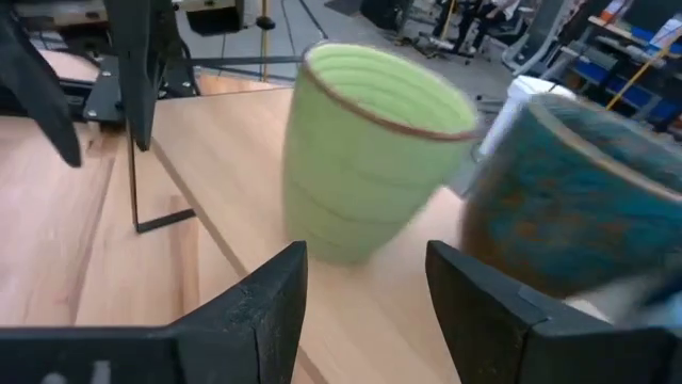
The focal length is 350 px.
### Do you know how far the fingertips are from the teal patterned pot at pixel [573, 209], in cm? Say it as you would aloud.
eleven centimetres

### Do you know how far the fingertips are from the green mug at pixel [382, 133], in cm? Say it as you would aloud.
five centimetres

